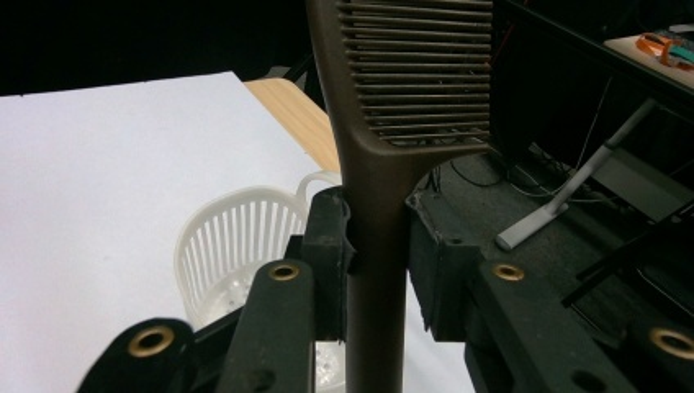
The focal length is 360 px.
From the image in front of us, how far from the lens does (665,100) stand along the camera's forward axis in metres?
0.70

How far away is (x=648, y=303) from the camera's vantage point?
1254 mm

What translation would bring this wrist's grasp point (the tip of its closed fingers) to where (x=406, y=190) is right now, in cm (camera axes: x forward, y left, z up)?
(-2.1, -0.7, 0.8)

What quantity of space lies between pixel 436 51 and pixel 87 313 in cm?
29.1

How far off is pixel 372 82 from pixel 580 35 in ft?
3.06

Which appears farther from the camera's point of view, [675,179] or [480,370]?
[675,179]

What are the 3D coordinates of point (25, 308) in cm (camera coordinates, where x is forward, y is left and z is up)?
(24.6, 22.3, -7.8)

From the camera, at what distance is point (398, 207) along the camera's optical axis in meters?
0.09

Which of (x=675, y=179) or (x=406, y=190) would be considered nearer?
(x=406, y=190)

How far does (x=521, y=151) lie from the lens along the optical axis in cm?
149.3

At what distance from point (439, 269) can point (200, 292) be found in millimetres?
233

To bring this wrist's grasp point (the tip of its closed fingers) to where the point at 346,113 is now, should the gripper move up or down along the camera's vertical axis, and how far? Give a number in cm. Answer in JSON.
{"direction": "up", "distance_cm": 2.7}

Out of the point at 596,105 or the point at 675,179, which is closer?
the point at 675,179

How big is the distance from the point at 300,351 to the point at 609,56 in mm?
957

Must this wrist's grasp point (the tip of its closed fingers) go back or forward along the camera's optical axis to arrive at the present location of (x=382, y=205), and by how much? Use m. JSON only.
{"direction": "back", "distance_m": 0.022}

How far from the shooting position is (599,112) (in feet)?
4.54

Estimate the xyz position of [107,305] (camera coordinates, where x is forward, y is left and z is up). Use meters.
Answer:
(0.259, 0.176, -0.081)

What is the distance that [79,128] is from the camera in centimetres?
37.5

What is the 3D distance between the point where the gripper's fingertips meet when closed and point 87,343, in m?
0.24

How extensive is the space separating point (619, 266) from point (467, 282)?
3.502 feet

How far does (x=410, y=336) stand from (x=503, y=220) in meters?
1.29

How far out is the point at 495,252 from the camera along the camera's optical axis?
4.295 feet

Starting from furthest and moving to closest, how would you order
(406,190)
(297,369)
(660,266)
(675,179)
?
1. (675,179)
2. (660,266)
3. (406,190)
4. (297,369)

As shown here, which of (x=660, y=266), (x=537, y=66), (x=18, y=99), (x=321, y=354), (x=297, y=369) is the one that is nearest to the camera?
(x=297, y=369)

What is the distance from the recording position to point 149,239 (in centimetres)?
30.5

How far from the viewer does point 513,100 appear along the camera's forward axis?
153.6 centimetres

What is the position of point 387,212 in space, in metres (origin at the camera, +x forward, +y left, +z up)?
(0.091, -0.010, -0.004)
